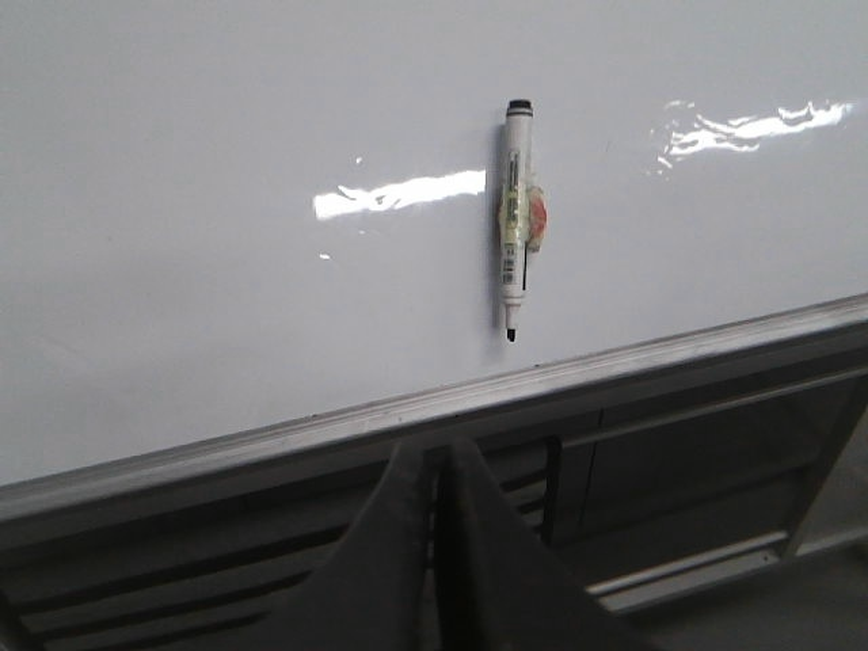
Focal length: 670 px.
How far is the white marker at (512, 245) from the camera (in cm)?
37.1
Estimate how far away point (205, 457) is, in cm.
36.8
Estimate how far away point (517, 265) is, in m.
0.37
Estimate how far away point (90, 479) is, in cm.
35.6
